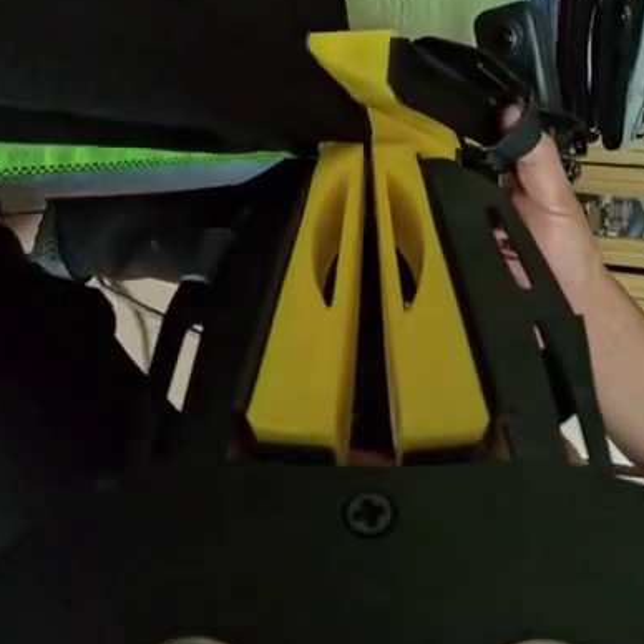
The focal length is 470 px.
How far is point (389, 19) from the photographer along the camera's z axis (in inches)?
18.21

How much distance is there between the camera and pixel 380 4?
437 millimetres

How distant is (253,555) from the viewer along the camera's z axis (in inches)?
2.23

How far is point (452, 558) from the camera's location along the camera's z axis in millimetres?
55
